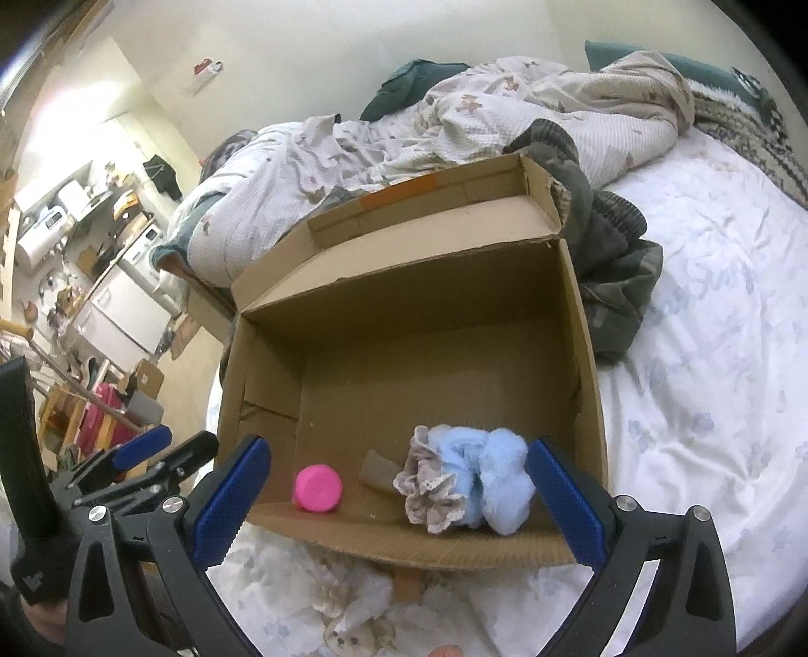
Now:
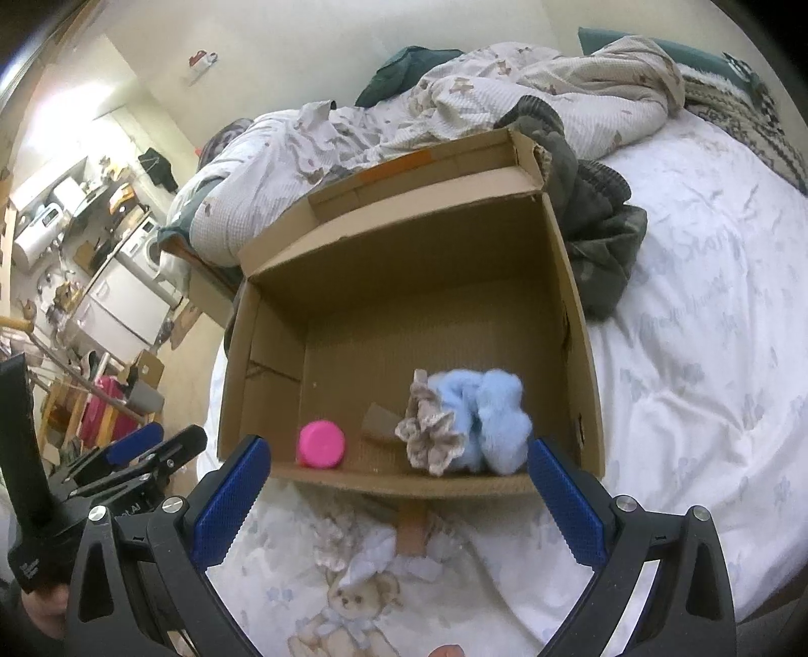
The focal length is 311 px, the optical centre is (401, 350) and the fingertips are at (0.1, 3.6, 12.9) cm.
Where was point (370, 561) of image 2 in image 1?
[366, 608]
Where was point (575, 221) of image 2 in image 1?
[590, 258]
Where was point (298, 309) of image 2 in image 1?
[296, 342]
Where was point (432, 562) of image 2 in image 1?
[428, 611]
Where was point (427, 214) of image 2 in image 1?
[432, 258]
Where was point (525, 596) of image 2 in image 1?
[520, 647]
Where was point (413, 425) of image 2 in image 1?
[412, 483]
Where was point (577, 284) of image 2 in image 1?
[591, 335]
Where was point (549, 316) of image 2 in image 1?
[560, 363]
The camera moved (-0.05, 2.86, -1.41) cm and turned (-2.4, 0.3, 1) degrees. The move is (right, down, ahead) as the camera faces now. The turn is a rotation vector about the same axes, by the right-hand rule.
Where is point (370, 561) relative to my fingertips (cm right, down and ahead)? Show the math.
Match in image 1: (366, 608)
Lens distortion: too large to triangulate
Depth ≈ 19.9 cm
Right of the camera ≈ -2.4 cm
Down from the camera ≈ 16.3 cm
Offset = (right, down, depth) - fingertips = (-2.4, 16.3, 19.9) - (0.1, 3.6, 12.9) = (-2.5, 12.7, 7.0) cm
Between the fingers? no
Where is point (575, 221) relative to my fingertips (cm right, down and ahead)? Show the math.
Match in image 1: (590, 258)
Lens distortion: too large to triangulate
Depth ≈ 23.5 cm
Right of the camera ≈ 16.0 cm
Down from the camera ≈ -11.8 cm
Offset = (right, down, depth) - fingertips = (16.0, -11.8, 23.5) - (0.1, 3.6, 12.9) = (15.9, -15.4, 10.6) cm
Between the fingers? no
